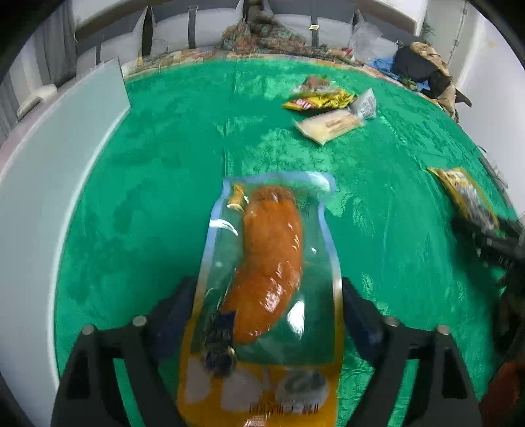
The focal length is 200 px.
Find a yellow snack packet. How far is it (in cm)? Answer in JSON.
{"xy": [338, 100], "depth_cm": 23.0}
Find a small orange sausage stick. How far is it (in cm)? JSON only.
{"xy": [266, 279], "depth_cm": 10.3}
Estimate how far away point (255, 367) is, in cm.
9.1
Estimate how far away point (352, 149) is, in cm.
19.8
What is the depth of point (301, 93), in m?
0.23
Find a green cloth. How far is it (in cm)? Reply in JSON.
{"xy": [197, 122], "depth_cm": 20.7}
